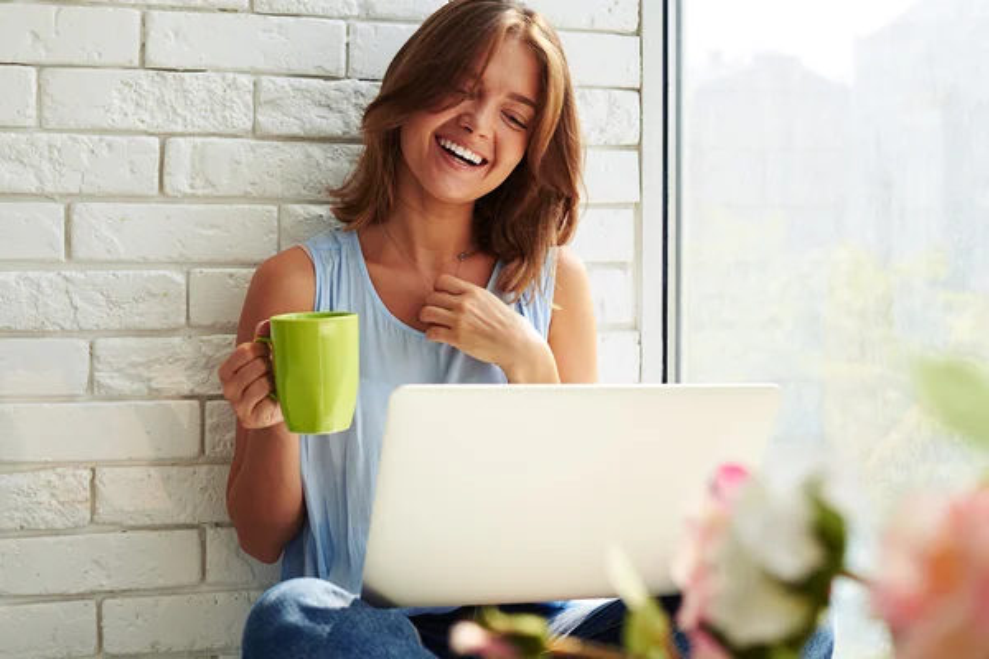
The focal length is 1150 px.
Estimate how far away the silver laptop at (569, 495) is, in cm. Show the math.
Endpoints: (380, 456), (763, 456)
Physical size ≈ 36.6 cm
Apparent size = 763 - 380 = 383 px
Distance = focal length × physical size / apparent size = 1150 × 36.6 / 383 = 109.9 cm
